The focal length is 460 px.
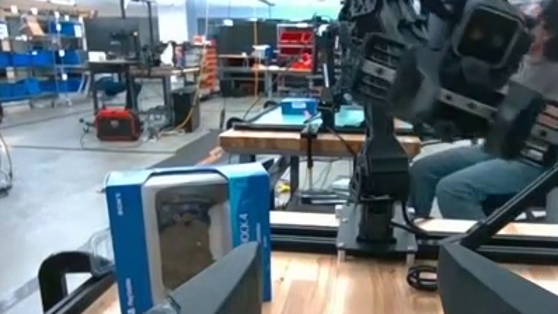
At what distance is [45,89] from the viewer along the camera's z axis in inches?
215.92

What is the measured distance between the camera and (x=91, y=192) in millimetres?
3353

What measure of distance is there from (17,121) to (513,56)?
6107mm

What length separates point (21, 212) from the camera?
302.2cm

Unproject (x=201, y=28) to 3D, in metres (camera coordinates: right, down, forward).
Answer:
(-0.823, -1.380, 5.104)

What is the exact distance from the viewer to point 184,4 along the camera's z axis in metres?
5.03

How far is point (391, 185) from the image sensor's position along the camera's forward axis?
647 mm

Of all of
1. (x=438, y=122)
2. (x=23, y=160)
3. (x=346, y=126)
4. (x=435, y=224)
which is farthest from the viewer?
(x=23, y=160)

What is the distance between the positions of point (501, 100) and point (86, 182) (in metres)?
3.61

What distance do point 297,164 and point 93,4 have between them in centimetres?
403.0

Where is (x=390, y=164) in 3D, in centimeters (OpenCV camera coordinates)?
(16.0, 1.1, 63.6)

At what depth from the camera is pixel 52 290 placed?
60.5 cm

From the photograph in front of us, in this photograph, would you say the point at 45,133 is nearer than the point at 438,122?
No

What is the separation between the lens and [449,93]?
0.38 m

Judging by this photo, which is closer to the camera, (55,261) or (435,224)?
(55,261)

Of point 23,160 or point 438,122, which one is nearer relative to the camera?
point 438,122

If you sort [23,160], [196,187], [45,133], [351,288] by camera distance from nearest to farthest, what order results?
[196,187] → [351,288] → [23,160] → [45,133]

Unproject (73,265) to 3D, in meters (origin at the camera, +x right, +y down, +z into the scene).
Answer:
(-0.264, 0.142, 0.604)

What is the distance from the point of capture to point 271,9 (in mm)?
4940

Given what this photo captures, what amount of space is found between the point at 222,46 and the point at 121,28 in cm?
102.6

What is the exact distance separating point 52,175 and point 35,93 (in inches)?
83.33

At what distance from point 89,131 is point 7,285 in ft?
10.40

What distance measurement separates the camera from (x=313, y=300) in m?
0.56
